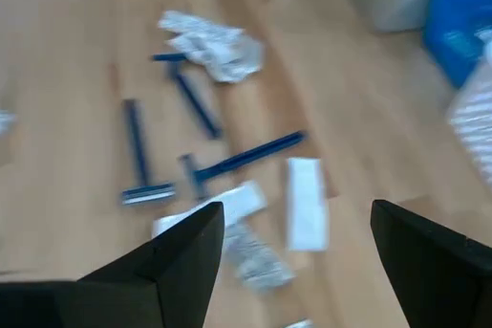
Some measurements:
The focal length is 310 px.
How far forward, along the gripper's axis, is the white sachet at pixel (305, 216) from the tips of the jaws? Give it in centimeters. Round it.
13 centimeters
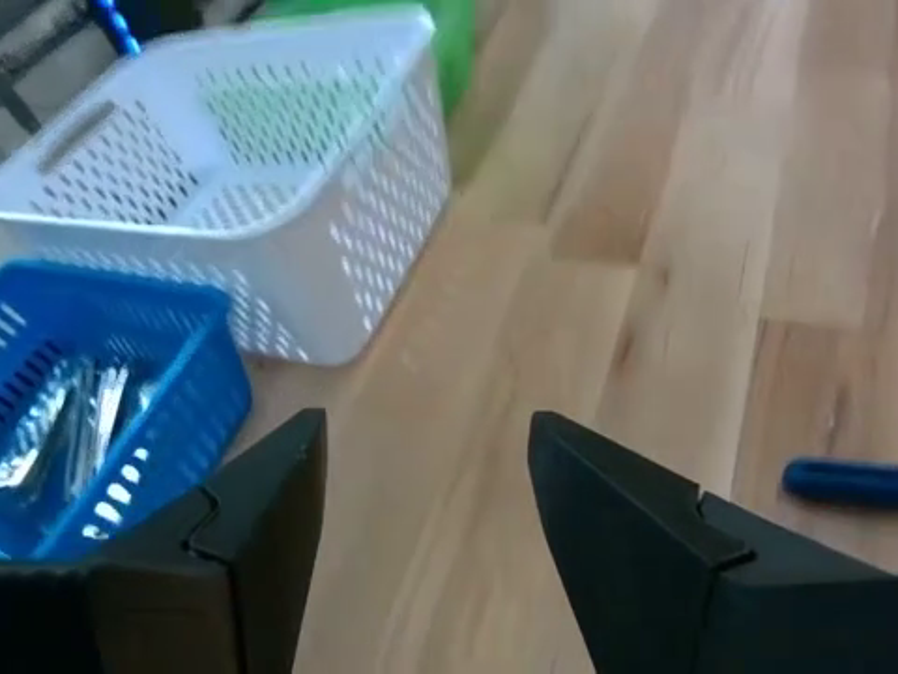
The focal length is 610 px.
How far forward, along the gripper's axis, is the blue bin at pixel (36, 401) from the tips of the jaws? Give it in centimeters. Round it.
17 centimeters
